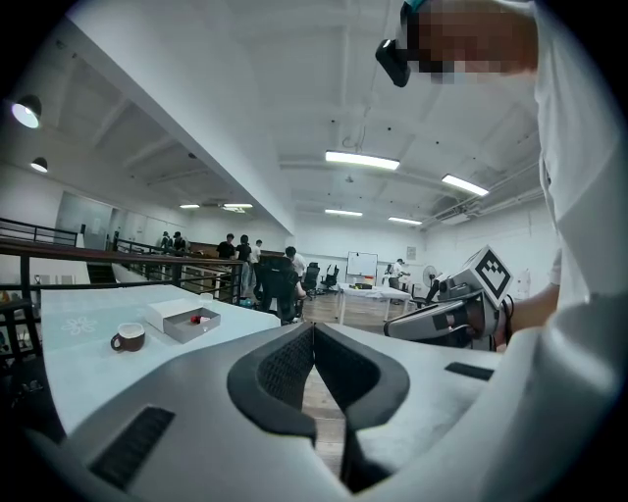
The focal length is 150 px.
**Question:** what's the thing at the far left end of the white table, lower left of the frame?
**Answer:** It's a mug, dark brown on the outside with a pale rim.

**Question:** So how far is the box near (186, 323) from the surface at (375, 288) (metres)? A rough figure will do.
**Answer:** 2.8 m

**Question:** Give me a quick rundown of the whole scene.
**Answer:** It's a bright indoor workspace with white walls, ceiling lights and several people standing or sitting in the background. A white table on the left has a few items on it, and black gripper jaws fill the bottom center. Someone in a white top is close on the right, next to another device with a black and white marker.

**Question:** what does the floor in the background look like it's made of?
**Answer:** It looks like wood or wood-effect planks.

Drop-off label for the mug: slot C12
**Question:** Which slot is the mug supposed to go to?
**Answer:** The mug goes to slot C12.

